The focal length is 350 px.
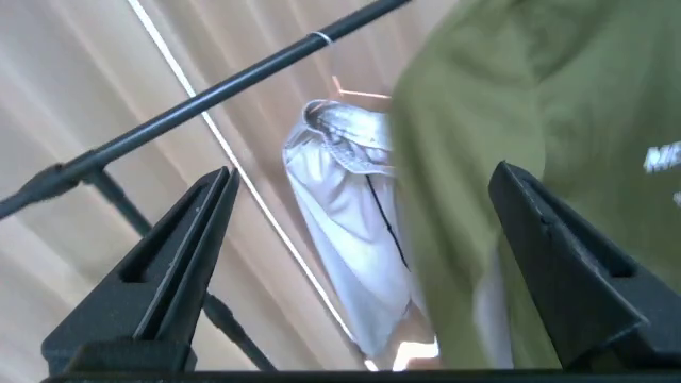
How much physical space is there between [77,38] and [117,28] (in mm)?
70

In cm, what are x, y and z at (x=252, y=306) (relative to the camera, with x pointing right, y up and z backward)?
(-22.3, -30.5, -93.5)

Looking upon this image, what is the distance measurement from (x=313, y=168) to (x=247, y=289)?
467 millimetres

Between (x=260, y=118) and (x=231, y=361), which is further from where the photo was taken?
(x=231, y=361)

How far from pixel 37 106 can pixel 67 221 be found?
227mm

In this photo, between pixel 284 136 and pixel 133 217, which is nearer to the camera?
pixel 133 217

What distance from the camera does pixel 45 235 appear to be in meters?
0.668

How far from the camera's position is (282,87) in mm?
720

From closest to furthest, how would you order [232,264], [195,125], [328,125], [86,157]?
[86,157], [328,125], [195,125], [232,264]

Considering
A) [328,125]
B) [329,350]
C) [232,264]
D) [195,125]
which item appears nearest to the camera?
[328,125]

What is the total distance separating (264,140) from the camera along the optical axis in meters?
0.728

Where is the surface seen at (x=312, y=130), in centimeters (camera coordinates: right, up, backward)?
(-3.5, 9.8, -53.1)

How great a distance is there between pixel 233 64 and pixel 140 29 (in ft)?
0.537

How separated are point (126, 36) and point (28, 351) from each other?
2.351ft

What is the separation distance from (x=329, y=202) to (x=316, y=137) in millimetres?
146

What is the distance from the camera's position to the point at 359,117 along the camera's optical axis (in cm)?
51.3

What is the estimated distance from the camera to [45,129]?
0.598 m

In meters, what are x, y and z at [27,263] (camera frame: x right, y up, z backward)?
(-0.617, -0.138, -0.689)

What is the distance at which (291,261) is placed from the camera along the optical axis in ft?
2.908

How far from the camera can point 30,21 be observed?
0.541m

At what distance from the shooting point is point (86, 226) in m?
0.694

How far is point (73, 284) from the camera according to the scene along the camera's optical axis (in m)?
0.733

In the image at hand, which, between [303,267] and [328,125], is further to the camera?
[303,267]
